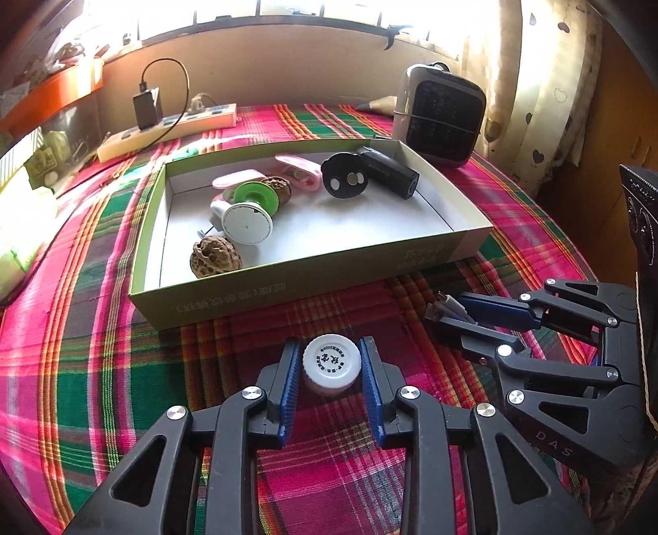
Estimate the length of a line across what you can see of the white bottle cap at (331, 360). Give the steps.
Real size ≈ 2.8 cm
Edge pixels: (328, 333), (335, 395)
Size in pixels = √((335 − 328)² + (395 − 333)²) = 62 px
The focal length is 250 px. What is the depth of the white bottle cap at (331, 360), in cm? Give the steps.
Distance = focal length × real size ÷ size in pixels = 250 × 2.8 ÷ 62 = 11.3 cm
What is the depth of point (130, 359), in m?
0.108
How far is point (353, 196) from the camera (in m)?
0.217
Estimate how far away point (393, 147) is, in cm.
24.4
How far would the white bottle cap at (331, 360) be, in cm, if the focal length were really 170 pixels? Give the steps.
Distance = focal length × real size ÷ size in pixels = 170 × 2.8 ÷ 62 = 7.7 cm
